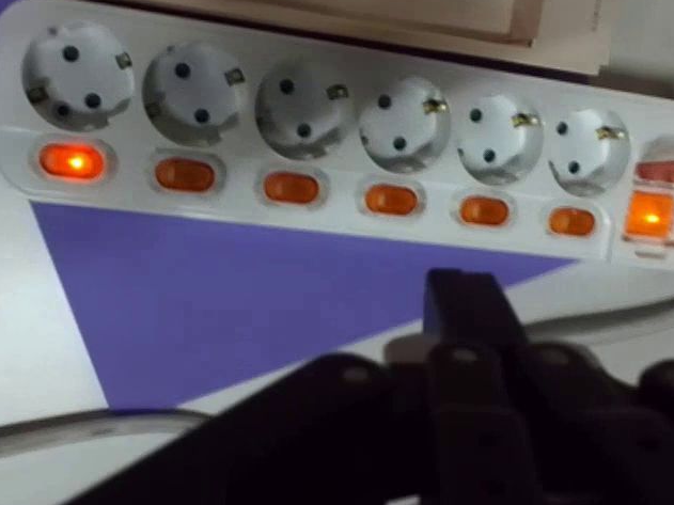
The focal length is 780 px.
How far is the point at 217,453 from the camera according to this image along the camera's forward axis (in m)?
0.101

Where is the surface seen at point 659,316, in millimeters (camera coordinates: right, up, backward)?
(168, -33, -413)

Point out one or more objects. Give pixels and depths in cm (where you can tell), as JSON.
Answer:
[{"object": "extension cord", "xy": [364, 146]}, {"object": "purple sheet", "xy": [215, 309], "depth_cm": 35.5}]

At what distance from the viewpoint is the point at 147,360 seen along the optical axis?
352 mm

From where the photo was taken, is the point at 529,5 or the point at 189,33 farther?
the point at 529,5

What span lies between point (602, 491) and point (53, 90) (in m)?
0.261

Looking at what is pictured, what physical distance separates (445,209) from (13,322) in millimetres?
191

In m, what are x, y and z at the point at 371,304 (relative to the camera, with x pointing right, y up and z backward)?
(0.016, -0.025, -0.373)

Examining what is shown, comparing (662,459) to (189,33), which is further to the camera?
(189,33)

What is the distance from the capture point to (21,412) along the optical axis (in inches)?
13.56

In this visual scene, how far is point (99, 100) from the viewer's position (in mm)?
305

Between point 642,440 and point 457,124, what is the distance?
9.25 inches

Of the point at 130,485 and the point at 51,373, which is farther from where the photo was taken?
the point at 51,373

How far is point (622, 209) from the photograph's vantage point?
34.6cm

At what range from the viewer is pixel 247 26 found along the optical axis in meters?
0.310

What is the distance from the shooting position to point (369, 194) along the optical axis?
1.051 feet

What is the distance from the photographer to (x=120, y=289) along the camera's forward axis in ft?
1.122

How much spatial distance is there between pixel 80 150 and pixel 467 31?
17.6cm
